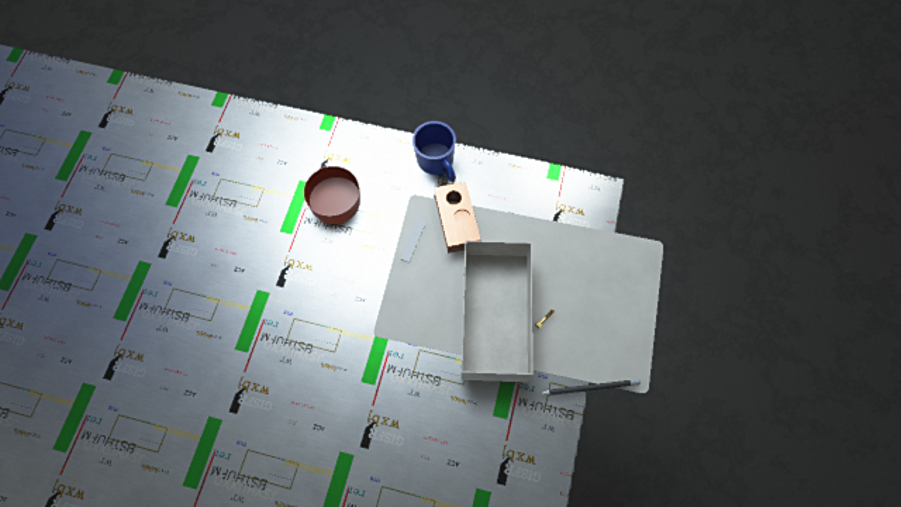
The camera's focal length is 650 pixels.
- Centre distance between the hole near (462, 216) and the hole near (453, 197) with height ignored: 4 centimeters
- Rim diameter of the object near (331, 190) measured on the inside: 9 centimeters
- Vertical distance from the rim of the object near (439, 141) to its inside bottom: 6 centimeters
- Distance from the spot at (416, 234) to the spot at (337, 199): 15 centimeters
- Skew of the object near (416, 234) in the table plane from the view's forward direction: 21°
